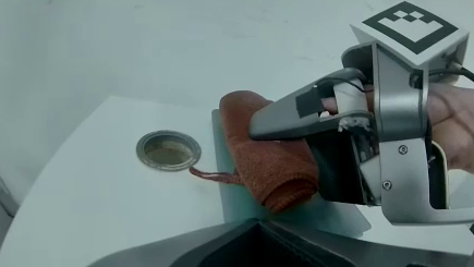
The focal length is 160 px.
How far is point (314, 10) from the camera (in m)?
0.241
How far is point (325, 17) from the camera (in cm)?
25.2
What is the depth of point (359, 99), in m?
0.102
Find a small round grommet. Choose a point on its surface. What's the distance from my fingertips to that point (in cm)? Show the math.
Where the fingertips would meet: at (269, 220), depth ≈ 11.0 cm
Small round grommet: at (170, 153), depth ≈ 17.0 cm
Ahead = object depth − fingertip depth = 17.0 − 11.0 = 6.0 cm
Right of the fingertips ≈ -10.6 cm
Down from the fingertips ≈ -4.4 cm
Distance = √(ahead² + right² + down²) = √(6.0² + (-10.6)² + (-4.4)²) = 13.0 cm
